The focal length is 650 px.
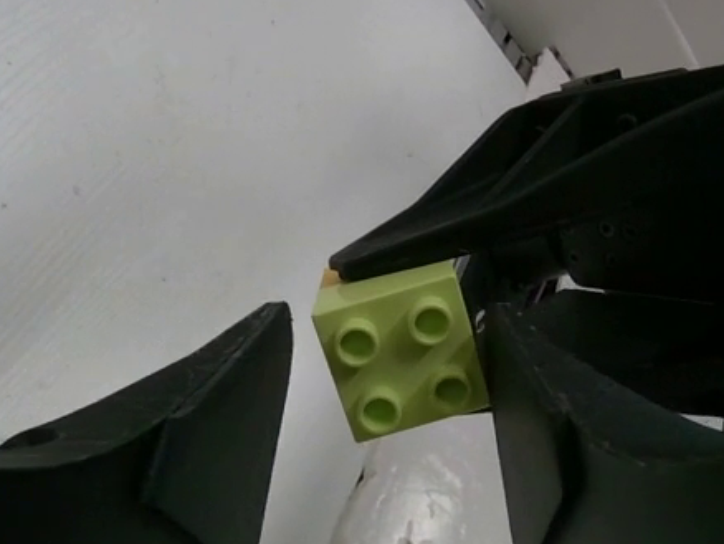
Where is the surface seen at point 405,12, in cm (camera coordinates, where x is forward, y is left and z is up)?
(56.9, -3.9, 23.3)

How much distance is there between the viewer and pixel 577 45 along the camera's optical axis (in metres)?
0.72

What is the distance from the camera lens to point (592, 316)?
17.0cm

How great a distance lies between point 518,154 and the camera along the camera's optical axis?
0.588 feet

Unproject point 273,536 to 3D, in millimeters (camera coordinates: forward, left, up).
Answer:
(370, 49, -147)

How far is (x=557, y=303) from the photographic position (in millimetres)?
186

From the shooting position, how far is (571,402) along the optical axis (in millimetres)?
85

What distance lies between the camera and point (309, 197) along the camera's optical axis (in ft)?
1.46

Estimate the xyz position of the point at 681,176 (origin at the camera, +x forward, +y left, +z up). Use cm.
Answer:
(12.9, -6.7, 2.0)

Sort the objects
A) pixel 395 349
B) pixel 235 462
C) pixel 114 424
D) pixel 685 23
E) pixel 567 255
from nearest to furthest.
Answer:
pixel 114 424 < pixel 235 462 < pixel 395 349 < pixel 567 255 < pixel 685 23

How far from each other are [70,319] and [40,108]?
0.11 metres

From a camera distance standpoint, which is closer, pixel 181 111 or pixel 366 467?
pixel 181 111

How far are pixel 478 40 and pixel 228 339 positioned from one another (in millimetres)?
592

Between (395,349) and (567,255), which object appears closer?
(395,349)

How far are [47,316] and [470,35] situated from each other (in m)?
0.48

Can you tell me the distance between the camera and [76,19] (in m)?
0.36

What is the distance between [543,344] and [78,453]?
74mm

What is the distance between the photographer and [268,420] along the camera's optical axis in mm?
128

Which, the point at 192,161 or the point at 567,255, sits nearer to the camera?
the point at 567,255

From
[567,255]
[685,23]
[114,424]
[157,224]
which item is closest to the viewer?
[114,424]

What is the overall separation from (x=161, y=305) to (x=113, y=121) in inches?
4.14

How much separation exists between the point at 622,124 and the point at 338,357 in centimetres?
9.4

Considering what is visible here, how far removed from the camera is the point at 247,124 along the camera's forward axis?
16.69 inches
